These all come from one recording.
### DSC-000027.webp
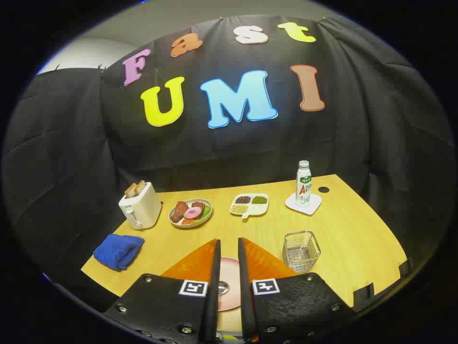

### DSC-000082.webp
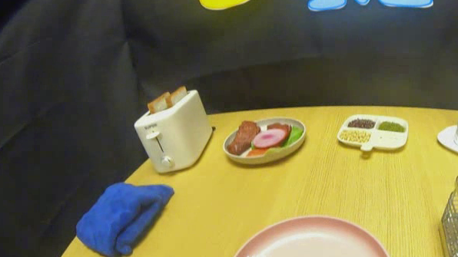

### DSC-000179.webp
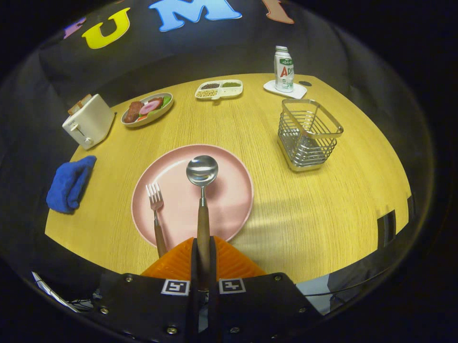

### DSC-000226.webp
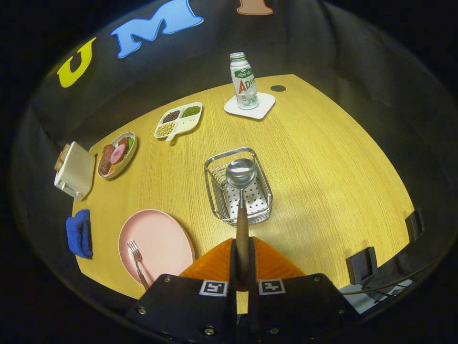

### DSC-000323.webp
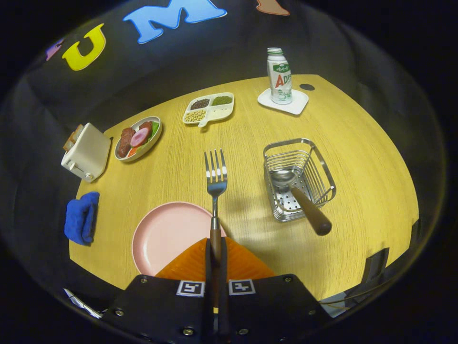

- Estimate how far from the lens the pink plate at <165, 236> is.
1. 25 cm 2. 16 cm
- 1
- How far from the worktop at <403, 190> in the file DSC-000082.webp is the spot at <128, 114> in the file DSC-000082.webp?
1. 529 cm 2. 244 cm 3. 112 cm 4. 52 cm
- 3
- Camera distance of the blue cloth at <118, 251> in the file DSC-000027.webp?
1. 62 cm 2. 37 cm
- 2
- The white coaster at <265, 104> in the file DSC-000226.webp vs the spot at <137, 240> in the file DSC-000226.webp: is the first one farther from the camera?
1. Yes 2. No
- 1
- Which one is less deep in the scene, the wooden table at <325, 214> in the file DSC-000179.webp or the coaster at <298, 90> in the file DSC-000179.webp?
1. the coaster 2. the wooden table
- 2
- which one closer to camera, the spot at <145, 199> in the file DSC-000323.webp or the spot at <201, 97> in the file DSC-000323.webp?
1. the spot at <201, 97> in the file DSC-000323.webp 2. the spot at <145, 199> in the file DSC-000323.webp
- 2
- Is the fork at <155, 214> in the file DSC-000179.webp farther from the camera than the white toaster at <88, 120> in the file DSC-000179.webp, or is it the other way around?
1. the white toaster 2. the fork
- 1
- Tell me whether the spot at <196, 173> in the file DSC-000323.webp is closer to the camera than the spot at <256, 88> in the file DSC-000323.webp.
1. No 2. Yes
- 2
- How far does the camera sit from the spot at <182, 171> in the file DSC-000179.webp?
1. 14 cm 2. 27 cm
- 2
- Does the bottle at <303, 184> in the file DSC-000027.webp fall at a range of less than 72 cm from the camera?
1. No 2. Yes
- 2
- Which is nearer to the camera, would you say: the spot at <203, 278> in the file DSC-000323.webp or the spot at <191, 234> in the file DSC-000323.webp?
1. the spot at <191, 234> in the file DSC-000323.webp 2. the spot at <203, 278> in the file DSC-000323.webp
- 2
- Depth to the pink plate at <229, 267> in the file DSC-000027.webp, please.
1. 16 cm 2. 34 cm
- 2
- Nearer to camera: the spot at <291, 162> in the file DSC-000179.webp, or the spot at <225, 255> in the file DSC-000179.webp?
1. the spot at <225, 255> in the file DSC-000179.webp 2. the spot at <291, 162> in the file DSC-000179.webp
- 1
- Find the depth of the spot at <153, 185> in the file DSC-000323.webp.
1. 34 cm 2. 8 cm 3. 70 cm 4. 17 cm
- 1
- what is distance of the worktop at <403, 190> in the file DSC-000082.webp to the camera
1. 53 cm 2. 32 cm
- 2
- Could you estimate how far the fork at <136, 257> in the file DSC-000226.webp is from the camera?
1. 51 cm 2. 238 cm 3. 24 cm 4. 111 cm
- 3
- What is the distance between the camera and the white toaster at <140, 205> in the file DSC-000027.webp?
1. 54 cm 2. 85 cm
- 1
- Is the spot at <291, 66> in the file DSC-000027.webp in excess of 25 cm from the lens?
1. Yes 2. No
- 1
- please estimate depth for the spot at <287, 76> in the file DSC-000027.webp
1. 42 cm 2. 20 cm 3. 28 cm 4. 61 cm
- 4
